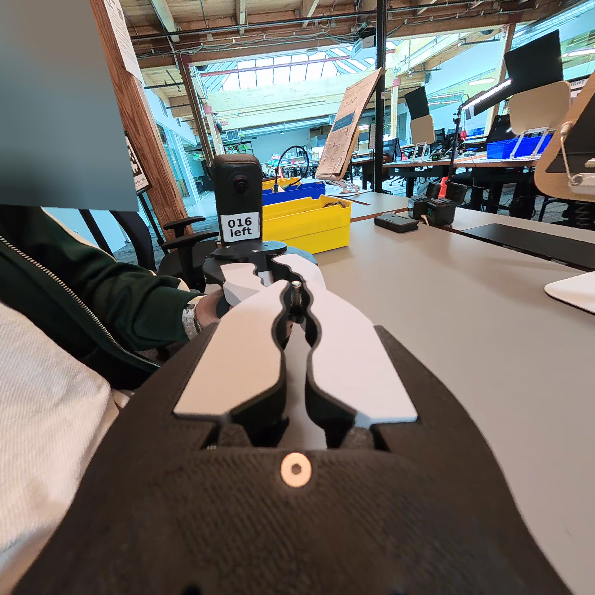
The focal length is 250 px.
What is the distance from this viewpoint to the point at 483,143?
3.776 metres

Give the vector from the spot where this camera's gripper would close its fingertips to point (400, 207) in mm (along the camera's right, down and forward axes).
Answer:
(357, -303, 715)

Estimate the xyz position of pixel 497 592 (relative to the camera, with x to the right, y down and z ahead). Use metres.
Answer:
(0.030, 0.044, 0.037)

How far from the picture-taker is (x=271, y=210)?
28.09 inches

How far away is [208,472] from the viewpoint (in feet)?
0.163

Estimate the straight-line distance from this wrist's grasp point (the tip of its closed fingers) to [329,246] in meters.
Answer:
0.471

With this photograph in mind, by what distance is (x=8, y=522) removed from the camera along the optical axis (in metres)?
0.166

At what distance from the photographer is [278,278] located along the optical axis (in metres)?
0.209

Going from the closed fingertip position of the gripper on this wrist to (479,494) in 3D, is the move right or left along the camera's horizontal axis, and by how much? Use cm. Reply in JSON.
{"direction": "right", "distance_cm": 3.7}

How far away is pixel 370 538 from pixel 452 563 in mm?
13

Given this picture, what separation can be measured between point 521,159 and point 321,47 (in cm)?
538.7

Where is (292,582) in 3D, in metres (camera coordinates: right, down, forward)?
(-0.001, 0.043, 0.038)

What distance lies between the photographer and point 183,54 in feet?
15.060

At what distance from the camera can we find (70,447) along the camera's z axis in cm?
22.3

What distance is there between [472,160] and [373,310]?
2.318 metres

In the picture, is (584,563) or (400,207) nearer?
(584,563)

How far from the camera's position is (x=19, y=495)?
17.9 centimetres

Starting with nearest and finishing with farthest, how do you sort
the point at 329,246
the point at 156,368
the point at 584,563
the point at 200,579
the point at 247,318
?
the point at 200,579 < the point at 247,318 < the point at 584,563 < the point at 156,368 < the point at 329,246

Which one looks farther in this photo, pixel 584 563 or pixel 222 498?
pixel 584 563

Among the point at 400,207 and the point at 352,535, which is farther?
the point at 400,207

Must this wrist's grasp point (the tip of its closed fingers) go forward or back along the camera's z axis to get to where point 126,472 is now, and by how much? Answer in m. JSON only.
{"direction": "back", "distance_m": 0.093}

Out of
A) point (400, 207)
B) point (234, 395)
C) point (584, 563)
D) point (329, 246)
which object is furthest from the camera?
point (400, 207)

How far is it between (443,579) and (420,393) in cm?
3.9

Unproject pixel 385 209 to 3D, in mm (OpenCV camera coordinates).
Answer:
(305, -307, 870)

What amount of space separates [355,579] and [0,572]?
0.882 feet

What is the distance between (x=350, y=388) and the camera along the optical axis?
0.237 ft

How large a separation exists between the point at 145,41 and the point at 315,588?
262.25 inches
